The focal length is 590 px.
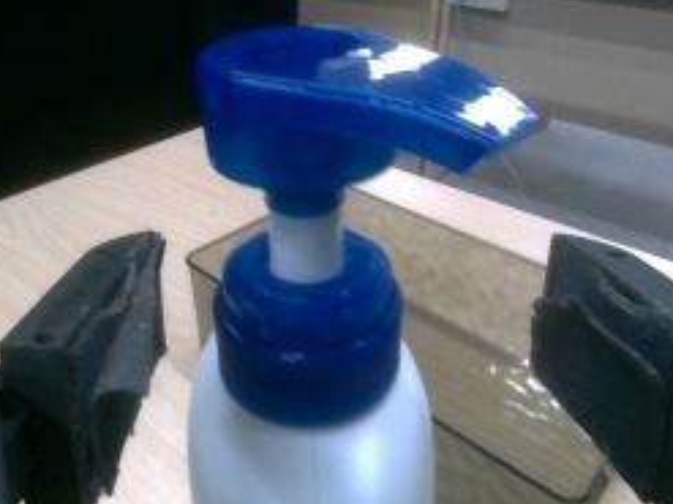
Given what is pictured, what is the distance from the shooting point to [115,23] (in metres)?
1.374

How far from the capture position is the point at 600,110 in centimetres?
150.2

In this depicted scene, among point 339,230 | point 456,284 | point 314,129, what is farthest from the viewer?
point 456,284

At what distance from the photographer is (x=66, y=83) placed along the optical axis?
4.407ft

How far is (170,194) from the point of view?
0.607 metres

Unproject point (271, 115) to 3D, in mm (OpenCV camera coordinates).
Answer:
(-9, -18, 77)

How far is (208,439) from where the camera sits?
110 millimetres

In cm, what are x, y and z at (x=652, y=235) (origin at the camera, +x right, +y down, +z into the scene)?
(86.0, -4.7, 167.5)

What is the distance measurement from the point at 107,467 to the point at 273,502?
35mm

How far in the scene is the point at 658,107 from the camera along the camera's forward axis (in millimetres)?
1421

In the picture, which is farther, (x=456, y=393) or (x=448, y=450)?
(x=456, y=393)

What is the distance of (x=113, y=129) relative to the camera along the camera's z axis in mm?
1487

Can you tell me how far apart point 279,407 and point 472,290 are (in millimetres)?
339

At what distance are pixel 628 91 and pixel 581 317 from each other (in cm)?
155.7

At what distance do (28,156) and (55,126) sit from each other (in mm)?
95

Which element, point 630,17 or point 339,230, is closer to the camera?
point 339,230

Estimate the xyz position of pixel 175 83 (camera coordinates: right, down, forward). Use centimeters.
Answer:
(-43.8, -46.0, 156.8)

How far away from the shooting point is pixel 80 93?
4.526 ft

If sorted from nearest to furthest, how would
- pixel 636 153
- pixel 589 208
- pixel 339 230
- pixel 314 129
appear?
pixel 314 129
pixel 339 230
pixel 589 208
pixel 636 153

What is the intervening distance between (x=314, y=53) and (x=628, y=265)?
54 millimetres

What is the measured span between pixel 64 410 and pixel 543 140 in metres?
2.312

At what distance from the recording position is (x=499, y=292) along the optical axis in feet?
1.357

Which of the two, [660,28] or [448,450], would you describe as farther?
[660,28]
